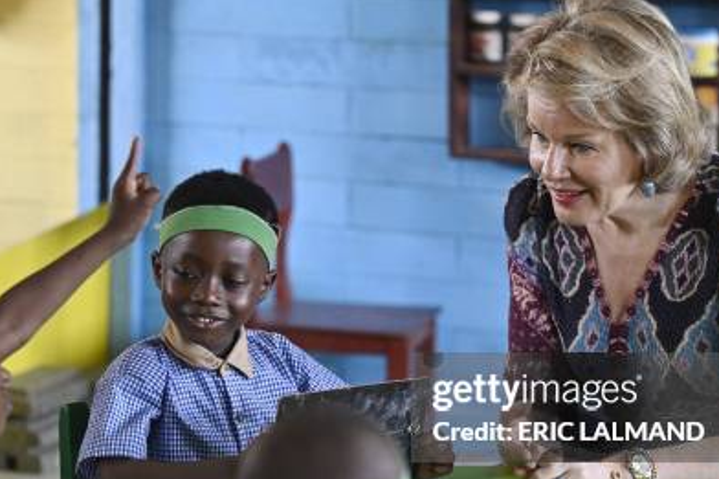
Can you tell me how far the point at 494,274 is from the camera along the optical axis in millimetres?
5438

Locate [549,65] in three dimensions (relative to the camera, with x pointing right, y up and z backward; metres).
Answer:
(0.27, 0.25, -2.66)

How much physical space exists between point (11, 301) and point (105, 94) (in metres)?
3.12

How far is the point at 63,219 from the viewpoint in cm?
554

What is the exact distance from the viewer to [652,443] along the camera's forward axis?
2.66 m

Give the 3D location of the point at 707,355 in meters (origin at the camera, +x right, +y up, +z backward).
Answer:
(0.51, -0.17, -2.71)

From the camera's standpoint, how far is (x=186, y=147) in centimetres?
561

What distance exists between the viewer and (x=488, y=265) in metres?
5.44

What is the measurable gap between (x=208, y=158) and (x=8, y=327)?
127 inches

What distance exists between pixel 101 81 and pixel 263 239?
2.93 metres

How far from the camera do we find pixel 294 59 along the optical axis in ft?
18.0

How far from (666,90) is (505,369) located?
1.72 feet

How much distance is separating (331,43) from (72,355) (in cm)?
124

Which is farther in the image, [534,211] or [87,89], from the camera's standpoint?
[87,89]

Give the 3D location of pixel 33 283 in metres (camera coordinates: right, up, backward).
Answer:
(-0.44, -0.06, -2.47)

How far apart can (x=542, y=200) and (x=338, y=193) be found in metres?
2.68

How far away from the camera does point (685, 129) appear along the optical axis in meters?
2.68

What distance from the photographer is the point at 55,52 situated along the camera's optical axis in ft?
17.9

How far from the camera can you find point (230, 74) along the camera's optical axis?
5552 millimetres

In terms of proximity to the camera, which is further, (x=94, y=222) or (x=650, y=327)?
(x=94, y=222)

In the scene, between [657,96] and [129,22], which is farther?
[129,22]
